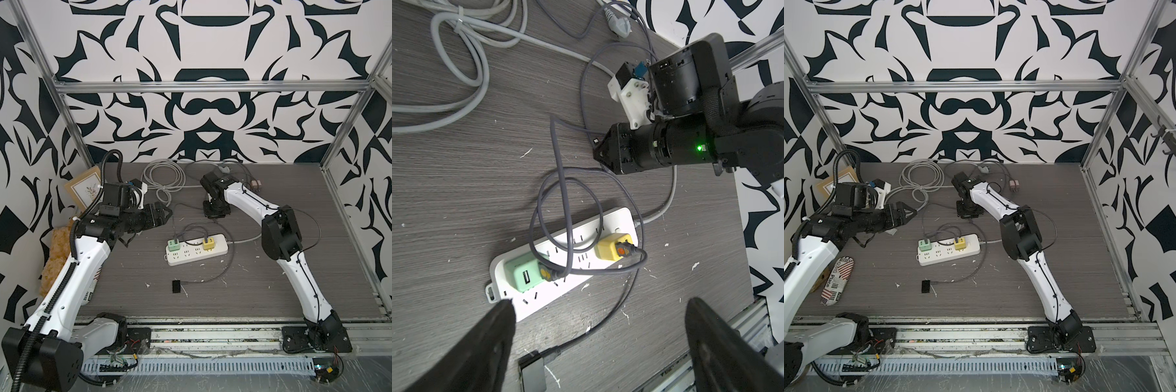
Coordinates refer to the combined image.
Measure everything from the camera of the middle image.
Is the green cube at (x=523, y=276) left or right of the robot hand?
left

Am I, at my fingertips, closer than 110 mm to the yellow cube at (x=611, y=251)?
nope

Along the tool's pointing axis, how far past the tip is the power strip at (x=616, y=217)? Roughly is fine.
24 cm

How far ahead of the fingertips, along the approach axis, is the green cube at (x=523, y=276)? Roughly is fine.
10 cm

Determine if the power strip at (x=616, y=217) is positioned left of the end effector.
nope

